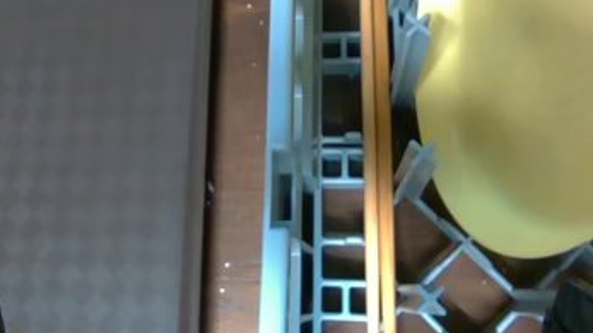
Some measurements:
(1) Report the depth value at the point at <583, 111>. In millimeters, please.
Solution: 195mm
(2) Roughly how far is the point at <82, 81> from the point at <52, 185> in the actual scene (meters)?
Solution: 0.066m
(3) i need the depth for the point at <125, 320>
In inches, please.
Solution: 11.7in
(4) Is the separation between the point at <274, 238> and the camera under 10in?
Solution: yep
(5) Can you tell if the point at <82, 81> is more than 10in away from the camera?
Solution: yep
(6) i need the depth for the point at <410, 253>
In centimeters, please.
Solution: 29.3cm
